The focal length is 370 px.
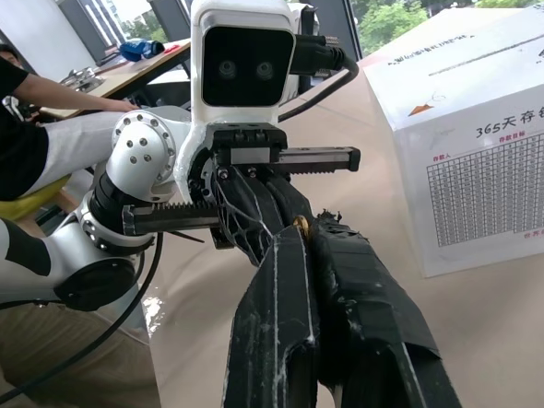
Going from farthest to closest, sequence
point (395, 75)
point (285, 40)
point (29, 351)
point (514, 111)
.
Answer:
point (29, 351)
point (395, 75)
point (514, 111)
point (285, 40)

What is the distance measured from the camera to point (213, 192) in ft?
0.58

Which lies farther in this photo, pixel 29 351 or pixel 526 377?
pixel 29 351

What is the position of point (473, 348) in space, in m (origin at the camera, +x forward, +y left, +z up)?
(0.245, -0.136, -0.098)

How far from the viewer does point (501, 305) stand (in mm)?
262

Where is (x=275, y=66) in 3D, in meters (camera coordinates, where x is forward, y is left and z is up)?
(0.167, -0.001, 0.063)

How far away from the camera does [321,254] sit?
0.08 m

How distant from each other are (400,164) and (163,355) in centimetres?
26.7

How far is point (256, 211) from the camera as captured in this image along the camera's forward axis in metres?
0.13

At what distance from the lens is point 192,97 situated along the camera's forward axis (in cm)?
18.3

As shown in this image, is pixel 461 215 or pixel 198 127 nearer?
pixel 198 127

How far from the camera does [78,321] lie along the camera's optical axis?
0.69 metres

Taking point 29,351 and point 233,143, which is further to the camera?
point 29,351

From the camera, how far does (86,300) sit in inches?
12.11

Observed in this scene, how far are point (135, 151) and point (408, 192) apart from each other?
0.20 meters

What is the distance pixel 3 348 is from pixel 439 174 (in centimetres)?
70.9

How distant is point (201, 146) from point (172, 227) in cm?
4.3

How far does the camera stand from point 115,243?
0.30 metres

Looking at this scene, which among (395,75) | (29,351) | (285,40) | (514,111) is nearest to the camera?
(285,40)

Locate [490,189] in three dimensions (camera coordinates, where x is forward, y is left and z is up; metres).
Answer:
(0.245, -0.147, 0.010)

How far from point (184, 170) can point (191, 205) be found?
0.070 feet

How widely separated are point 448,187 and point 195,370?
0.823 feet

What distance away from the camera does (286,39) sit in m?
0.16
